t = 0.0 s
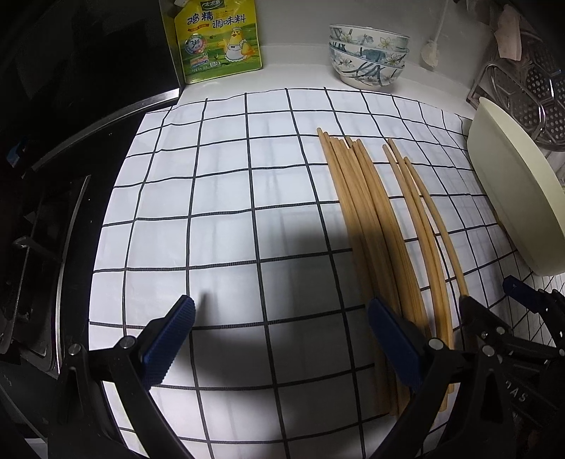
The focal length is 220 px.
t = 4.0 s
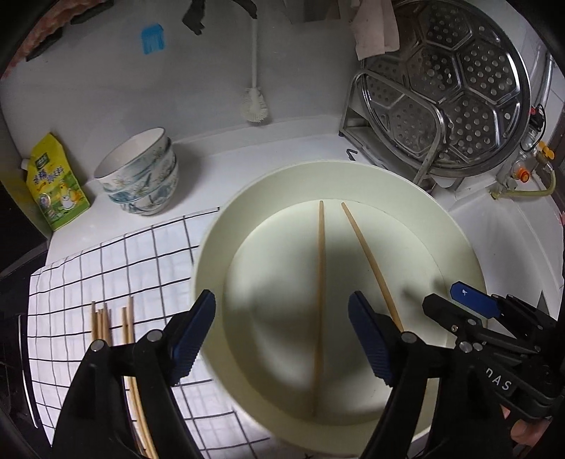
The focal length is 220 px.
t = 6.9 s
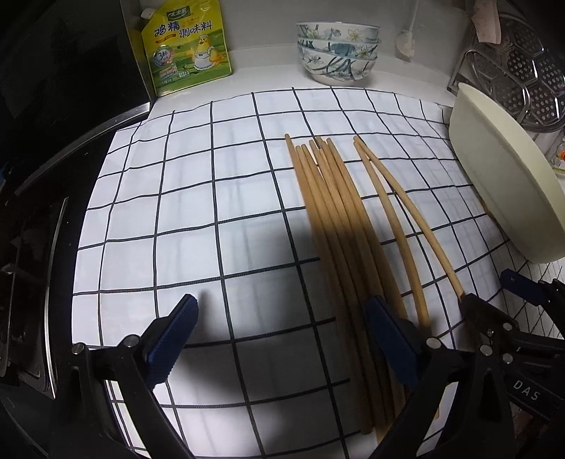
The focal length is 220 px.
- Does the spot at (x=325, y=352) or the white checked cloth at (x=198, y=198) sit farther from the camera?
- The white checked cloth at (x=198, y=198).
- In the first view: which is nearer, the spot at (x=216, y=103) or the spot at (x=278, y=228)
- The spot at (x=278, y=228).
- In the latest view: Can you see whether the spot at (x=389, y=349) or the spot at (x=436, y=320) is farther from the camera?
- The spot at (x=436, y=320).
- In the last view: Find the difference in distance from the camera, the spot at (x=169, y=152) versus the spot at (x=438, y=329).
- 6.3 cm.
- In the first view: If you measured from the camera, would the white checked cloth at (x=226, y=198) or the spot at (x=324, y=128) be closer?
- The white checked cloth at (x=226, y=198).
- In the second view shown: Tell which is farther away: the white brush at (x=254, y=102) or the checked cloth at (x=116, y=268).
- The white brush.
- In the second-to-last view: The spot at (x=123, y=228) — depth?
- 26.7 cm.
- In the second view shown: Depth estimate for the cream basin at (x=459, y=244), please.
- 19.1 cm.
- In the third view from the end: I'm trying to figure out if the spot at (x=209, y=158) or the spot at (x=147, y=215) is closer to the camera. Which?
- The spot at (x=147, y=215).
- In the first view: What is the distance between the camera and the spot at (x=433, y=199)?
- 16.2 cm.
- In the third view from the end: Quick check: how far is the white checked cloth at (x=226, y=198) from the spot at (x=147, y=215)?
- 6.4 cm.
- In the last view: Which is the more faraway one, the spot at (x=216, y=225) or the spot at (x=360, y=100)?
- The spot at (x=360, y=100).
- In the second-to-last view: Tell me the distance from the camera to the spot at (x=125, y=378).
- 15.5 cm.
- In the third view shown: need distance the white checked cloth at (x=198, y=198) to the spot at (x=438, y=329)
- 19.8 cm.
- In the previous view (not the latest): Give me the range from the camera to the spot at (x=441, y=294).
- 20.4 cm.
